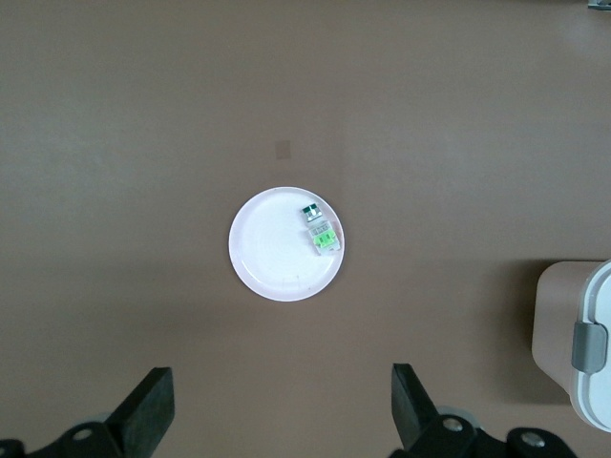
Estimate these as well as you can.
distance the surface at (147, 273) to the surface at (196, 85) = 0.315 meters.
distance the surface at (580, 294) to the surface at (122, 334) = 0.704 meters.
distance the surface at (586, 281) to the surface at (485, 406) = 0.288 meters.
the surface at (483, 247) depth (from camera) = 0.623 meters.
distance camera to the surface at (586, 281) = 0.504 meters.
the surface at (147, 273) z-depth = 0.608 meters.
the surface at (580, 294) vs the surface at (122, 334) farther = The surface at (122, 334).
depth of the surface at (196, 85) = 0.585 meters.
